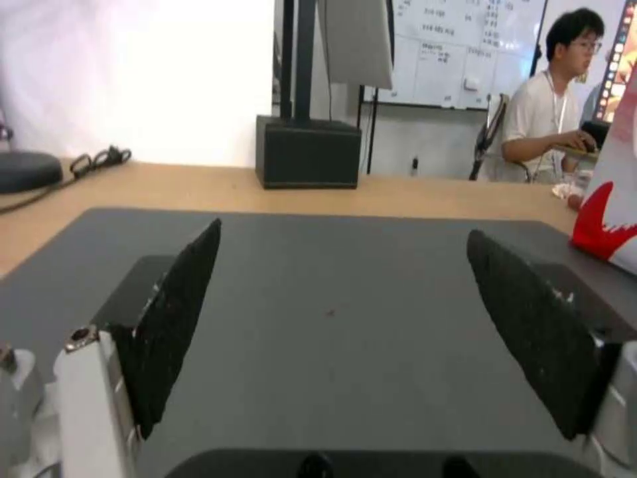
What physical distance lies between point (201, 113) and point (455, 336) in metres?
0.640

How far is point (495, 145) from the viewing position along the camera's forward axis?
2125 millimetres

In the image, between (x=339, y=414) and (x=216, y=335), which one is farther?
(x=216, y=335)

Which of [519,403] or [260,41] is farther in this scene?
[260,41]

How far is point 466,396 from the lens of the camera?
26.7 cm

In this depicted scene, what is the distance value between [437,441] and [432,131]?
323.2 cm

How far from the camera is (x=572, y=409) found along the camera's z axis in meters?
0.082

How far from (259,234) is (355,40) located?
5.024 ft

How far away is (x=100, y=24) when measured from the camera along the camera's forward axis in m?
0.651

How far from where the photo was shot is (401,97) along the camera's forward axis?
2.834 metres

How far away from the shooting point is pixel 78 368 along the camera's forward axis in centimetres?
7.0

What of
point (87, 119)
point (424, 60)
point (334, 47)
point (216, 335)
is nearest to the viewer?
point (216, 335)

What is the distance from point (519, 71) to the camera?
3.008m

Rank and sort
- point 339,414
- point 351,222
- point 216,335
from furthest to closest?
point 351,222
point 216,335
point 339,414

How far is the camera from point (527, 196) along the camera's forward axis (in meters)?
0.799

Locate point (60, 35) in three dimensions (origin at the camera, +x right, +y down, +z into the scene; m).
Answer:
(-0.523, -0.312, 0.644)

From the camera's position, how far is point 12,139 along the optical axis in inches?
26.71

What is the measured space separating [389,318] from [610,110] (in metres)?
1.498

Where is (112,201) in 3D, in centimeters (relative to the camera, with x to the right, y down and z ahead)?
(-33.9, -4.9, 52.6)

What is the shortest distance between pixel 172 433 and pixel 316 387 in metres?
0.107

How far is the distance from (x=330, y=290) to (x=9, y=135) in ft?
2.435

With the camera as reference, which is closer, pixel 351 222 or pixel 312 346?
pixel 312 346

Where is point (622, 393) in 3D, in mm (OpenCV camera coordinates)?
(70, 26, 74)
